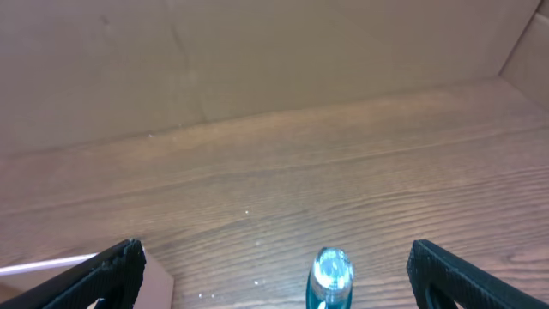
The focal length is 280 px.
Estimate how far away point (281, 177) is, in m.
0.49
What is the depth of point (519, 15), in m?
0.52
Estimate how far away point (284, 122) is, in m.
0.58
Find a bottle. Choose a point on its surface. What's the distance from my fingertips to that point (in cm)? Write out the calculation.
Where the fingertips would meet: pixel (271, 255), depth: about 9.5 cm
Bottle: pixel (332, 270), depth: about 20.5 cm
Forward = object depth - fingertip depth = 20.5 - 9.5 = 11.0 cm
Right of the fingertips: about 4.5 cm
Down from the fingertips: about 5.2 cm
Total distance = sqrt(forward^2 + right^2 + down^2) = sqrt(11.0^2 + 4.5^2 + 5.2^2) = 13.0 cm
